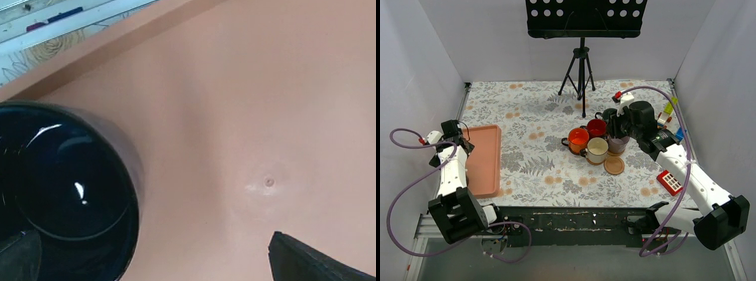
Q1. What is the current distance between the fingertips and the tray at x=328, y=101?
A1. 151 mm

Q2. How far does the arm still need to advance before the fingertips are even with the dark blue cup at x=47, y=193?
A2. 73 mm

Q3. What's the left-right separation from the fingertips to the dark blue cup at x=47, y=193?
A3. 67 mm left

